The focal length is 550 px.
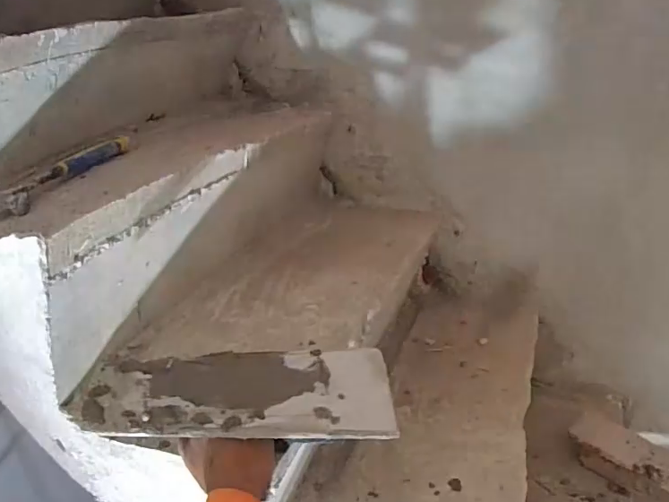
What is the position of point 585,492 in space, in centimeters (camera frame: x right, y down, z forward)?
(46.2, 46.1, 89.3)

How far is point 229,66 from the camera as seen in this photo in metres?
1.16

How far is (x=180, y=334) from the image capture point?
726 millimetres

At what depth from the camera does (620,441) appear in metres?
0.93

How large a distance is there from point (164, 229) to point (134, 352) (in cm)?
15.5

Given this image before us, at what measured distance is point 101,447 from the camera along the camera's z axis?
56.2cm

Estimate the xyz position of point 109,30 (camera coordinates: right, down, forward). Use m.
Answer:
(-0.383, -0.347, 0.773)

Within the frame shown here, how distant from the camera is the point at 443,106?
1060 millimetres

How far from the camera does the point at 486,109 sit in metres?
1.03

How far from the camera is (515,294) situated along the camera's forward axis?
1193 mm

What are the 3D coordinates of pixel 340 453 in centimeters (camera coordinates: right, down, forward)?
(-0.1, 28.4, 75.5)

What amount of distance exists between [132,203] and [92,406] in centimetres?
23.4

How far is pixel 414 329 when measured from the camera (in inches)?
43.16

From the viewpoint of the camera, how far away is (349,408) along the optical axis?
47.4cm
